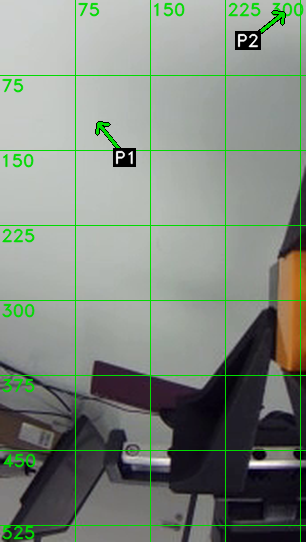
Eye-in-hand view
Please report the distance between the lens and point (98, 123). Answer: 31.0 centimeters
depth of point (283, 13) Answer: 20.1 centimeters
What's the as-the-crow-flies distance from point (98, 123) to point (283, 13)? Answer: 16.6 centimeters
